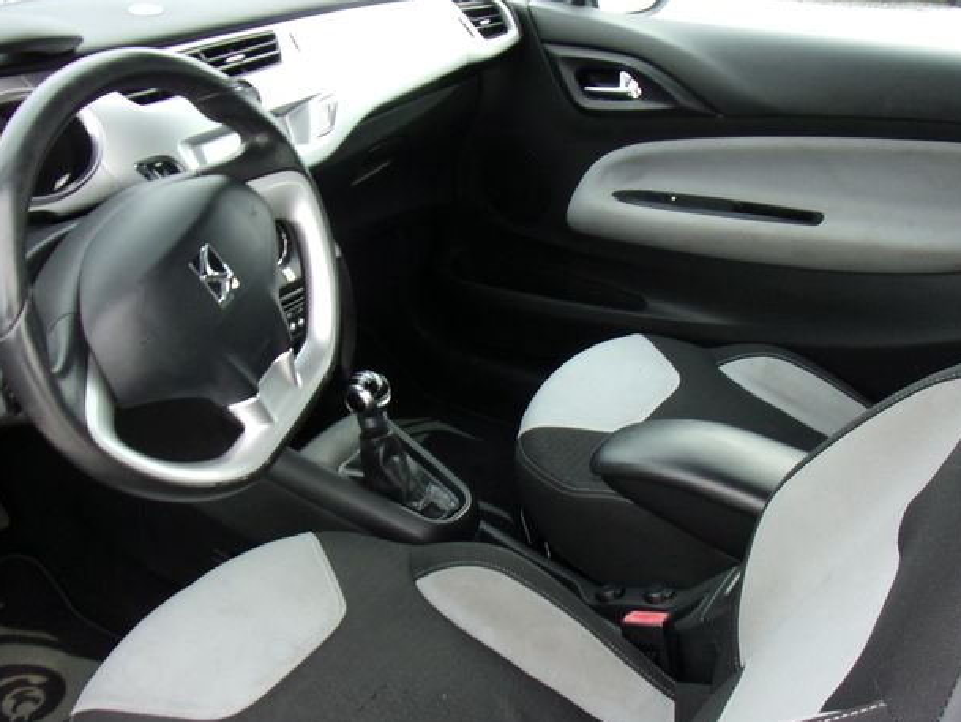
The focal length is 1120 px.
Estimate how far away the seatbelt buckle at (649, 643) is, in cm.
113.5
